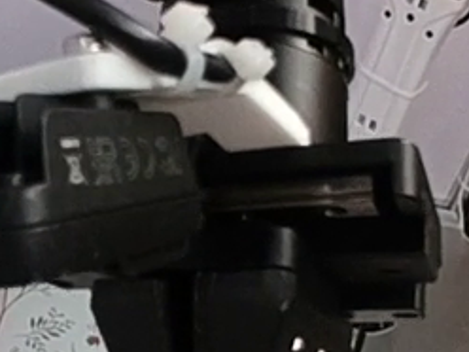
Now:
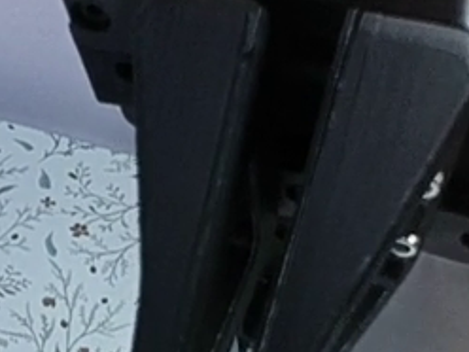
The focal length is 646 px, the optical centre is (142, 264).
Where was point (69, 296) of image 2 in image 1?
hidden
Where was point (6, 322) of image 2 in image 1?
out of view
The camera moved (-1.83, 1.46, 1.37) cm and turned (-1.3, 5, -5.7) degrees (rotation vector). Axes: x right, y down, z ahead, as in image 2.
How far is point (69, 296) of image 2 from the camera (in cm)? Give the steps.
Same point in image 1: hidden, so can't triangulate
Depth by eye ≈ 54.9 cm
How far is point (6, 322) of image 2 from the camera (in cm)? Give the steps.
Same point in image 1: out of view, so can't triangulate
Depth by eye ≈ 51.1 cm
